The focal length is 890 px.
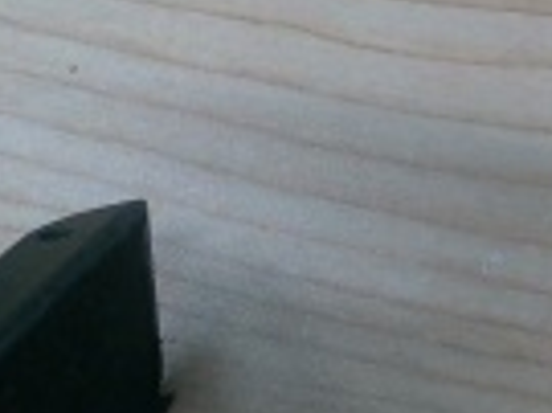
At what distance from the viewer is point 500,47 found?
4.71 inches

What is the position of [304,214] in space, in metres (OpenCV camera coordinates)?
(0.004, 0.001, 0.112)

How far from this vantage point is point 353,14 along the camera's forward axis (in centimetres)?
12.6

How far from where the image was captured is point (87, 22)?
13.2 centimetres

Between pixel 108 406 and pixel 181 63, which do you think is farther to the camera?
pixel 181 63

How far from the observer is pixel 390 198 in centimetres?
11.1

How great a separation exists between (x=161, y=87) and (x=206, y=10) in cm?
1.4

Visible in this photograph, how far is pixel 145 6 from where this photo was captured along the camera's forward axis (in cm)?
13.2

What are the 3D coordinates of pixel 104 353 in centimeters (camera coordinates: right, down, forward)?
(-1.4, 1.3, 7.9)

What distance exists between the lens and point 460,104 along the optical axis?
0.381ft

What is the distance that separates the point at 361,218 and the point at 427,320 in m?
0.016

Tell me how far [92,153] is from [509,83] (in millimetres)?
56

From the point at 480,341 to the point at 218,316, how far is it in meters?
0.031

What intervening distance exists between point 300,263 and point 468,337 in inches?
0.87

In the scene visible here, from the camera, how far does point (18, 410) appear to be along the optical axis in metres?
0.067

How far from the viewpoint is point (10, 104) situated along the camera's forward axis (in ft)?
0.416

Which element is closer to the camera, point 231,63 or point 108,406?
point 108,406

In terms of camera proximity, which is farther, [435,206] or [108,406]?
[435,206]

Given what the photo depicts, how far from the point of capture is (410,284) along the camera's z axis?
0.105 meters

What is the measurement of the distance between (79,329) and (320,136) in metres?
0.051

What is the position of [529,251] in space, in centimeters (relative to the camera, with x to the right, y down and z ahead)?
(3.1, 0.5, 10.5)
